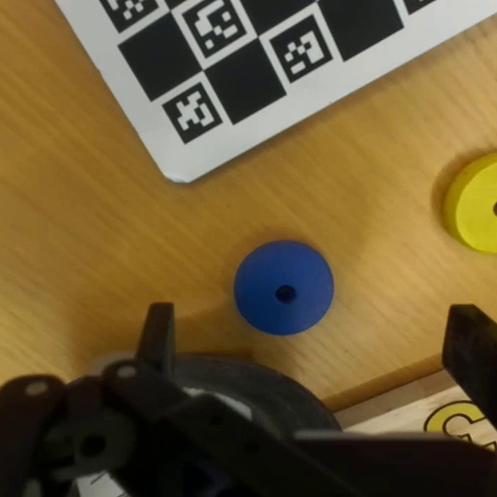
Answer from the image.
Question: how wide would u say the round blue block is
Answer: Just about 3.8 cm.

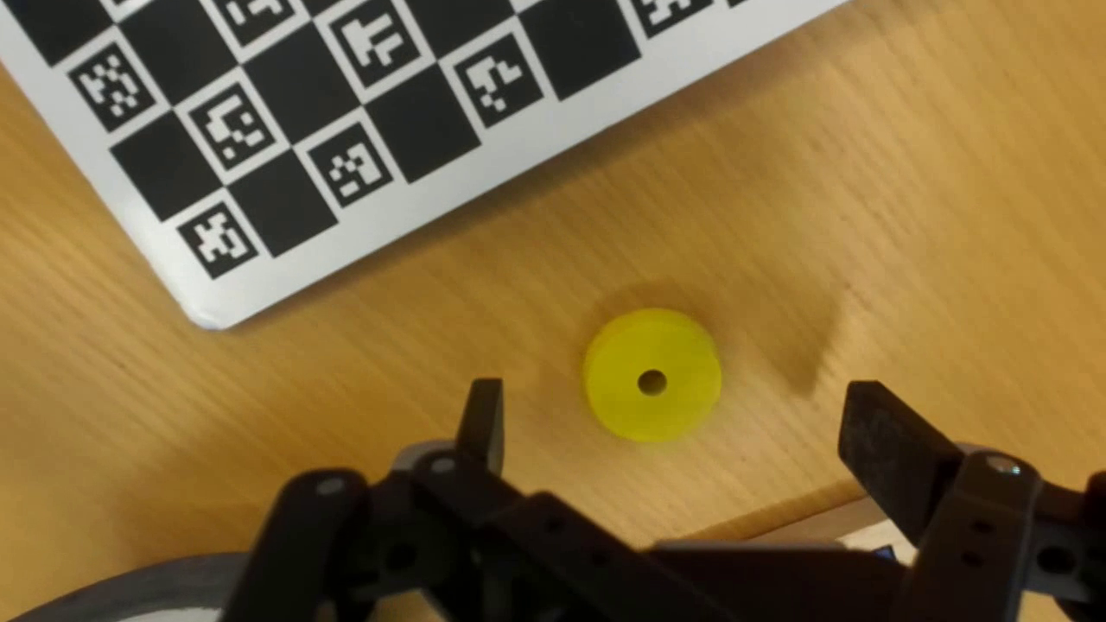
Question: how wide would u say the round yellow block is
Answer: Just about 3.5 cm.

